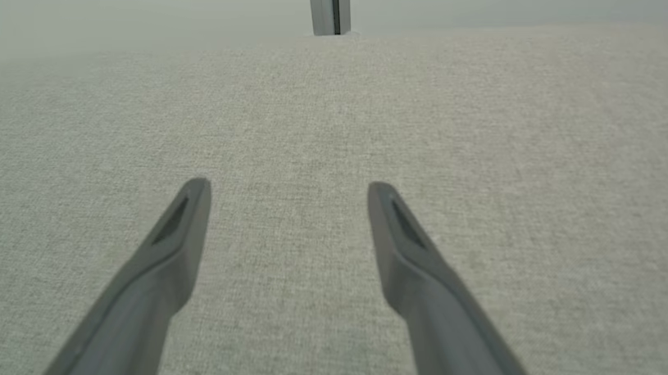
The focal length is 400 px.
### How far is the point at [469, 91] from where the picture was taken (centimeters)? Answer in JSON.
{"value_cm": 26.7}

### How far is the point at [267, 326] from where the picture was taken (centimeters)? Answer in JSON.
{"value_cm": 15.5}

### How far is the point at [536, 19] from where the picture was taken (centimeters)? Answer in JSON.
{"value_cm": 60.7}

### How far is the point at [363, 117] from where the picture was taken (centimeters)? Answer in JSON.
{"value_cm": 24.9}

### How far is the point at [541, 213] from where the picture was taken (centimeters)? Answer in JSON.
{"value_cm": 18.7}

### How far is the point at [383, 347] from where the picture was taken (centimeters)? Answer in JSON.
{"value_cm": 14.9}

